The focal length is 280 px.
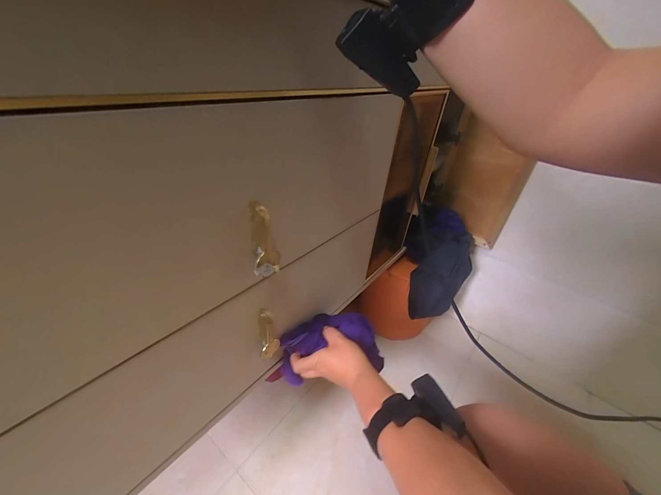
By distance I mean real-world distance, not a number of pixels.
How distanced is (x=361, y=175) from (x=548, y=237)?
0.613 metres

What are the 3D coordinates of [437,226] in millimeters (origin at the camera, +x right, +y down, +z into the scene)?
(287, -56, 766)

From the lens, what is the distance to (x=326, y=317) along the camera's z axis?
509mm

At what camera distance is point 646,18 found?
54.9 centimetres

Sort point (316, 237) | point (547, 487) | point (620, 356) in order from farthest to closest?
point (620, 356)
point (316, 237)
point (547, 487)

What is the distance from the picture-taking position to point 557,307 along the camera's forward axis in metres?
0.785

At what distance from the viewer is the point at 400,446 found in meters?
0.287

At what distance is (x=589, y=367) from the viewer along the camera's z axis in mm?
779

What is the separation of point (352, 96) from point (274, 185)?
6.72 inches

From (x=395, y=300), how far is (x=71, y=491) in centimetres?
69.3

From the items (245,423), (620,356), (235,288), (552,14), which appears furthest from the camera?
(620,356)

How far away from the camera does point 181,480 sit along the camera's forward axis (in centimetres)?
56.8

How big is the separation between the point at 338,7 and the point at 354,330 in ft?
1.341

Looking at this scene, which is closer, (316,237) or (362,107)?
(362,107)

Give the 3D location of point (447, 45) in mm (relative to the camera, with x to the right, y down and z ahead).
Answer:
(83, -144, 203)

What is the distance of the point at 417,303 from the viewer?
756mm

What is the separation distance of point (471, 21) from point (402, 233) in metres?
0.581

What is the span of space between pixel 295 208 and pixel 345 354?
0.241 metres

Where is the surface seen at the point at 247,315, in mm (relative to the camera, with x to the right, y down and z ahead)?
(-110, 91, 380)

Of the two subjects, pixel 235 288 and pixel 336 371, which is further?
pixel 235 288

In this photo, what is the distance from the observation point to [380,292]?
781 millimetres

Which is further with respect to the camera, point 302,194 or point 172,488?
point 172,488

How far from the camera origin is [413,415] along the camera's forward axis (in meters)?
0.314
